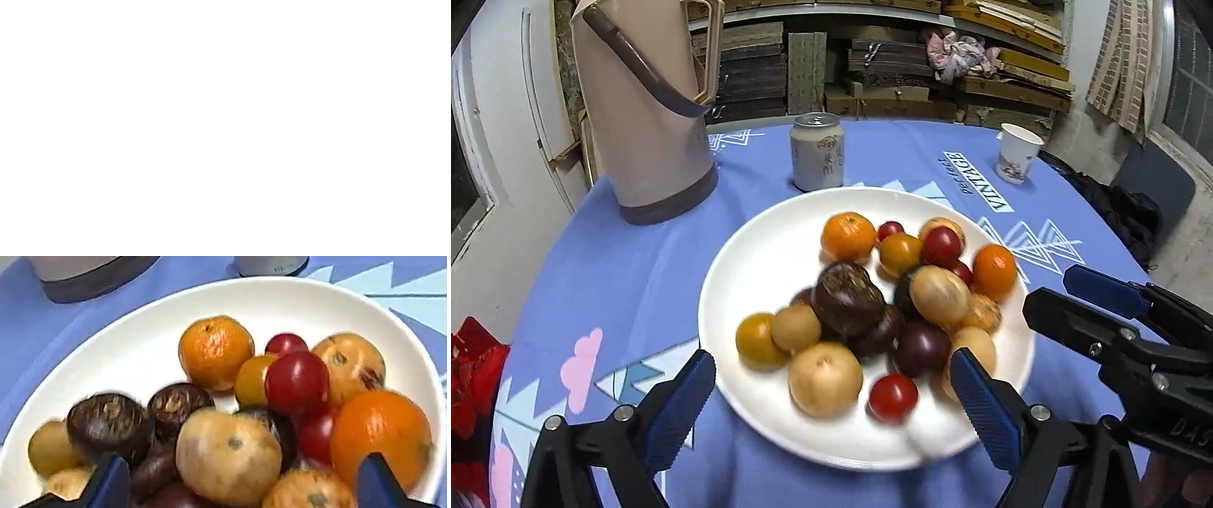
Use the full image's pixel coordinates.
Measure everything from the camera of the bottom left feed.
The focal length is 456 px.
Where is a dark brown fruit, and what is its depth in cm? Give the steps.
Location: (110, 428)
Edges: (65, 421), (155, 433)
Span in pixels = √((155 - 65)² + (433 - 421)²) = 91 px
True span ≈ 4.6 cm
Depth = focal length · true span / span in pixels = 456 · 4.6 / 91 = 23.1 cm
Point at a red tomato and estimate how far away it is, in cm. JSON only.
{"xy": [297, 382], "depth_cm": 20.6}
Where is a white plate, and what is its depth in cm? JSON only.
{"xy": [93, 373], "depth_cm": 31.5}
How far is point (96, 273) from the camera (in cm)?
44.7
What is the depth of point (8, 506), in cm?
22.5
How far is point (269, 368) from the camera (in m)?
0.22
